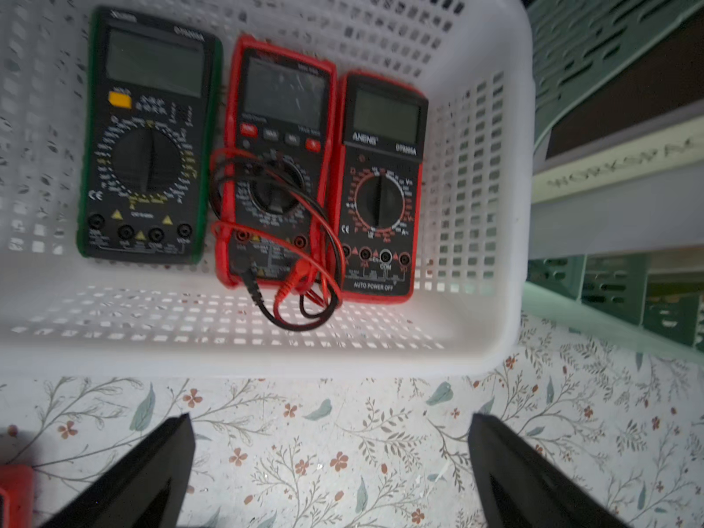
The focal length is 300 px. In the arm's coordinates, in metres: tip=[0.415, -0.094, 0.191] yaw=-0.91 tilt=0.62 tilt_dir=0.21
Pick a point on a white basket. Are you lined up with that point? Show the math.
White basket: at (9, 303)
Going straight down, the gripper lands at: (289, 373)
Offset right in the picture ≈ -0.150 m
Offset up in the picture ≈ 0.037 m
Picture right, in the arm's axes = (cos(yaw), sin(yaw)) = (cos(-0.91), sin(-0.91)) = (0.614, -0.790)
Picture up, in the arm's axes = (-sin(yaw), cos(yaw)) = (0.790, 0.614)
Move = offset right * picture right + offset up * picture up = -0.150 * (0.614, -0.790) + 0.037 * (0.790, 0.614) = (-0.063, 0.141) m
New position = tip + move = (0.415, -0.094) + (-0.063, 0.141) = (0.352, 0.047) m
Distance to move = sqrt((-0.063)^2 + 0.141^2) = 0.154 m
Lined up (within 0.02 m)? 0.154 >= 0.02, so no
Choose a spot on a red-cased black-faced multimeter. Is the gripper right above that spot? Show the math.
Red-cased black-faced multimeter: at (281, 90)
Going straight down, the gripper lands at: (289, 373)
Offset right in the picture ≈ 0.001 m
Offset up in the picture ≈ 0.178 m
Picture right, in the arm's axes = (cos(yaw), sin(yaw)) = (cos(-0.91), sin(-0.91)) = (0.614, -0.790)
Picture up, in the arm's axes = (-sin(yaw), cos(yaw)) = (0.790, 0.614)
Move = offset right * picture right + offset up * picture up = 0.001 * (0.614, -0.790) + 0.178 * (0.790, 0.614) = (0.141, 0.109) m
New position = tip + move = (0.415, -0.094) + (0.141, 0.109) = (0.556, 0.015) m
Distance to move = sqrt(0.141^2 + 0.109^2) = 0.178 m
Lined up (within 0.02 m)? 0.178 >= 0.02, so no
